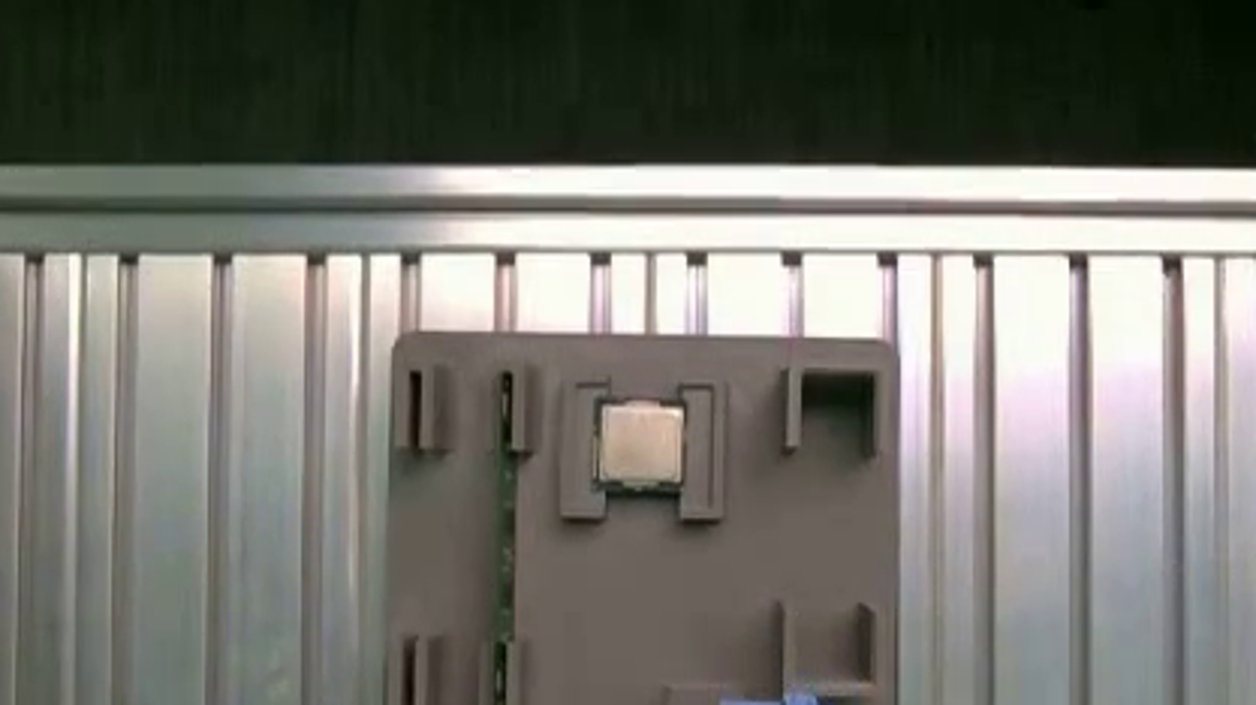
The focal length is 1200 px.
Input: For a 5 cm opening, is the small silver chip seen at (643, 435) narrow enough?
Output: Yes
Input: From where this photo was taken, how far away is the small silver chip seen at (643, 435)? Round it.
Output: Approximately 47 cm
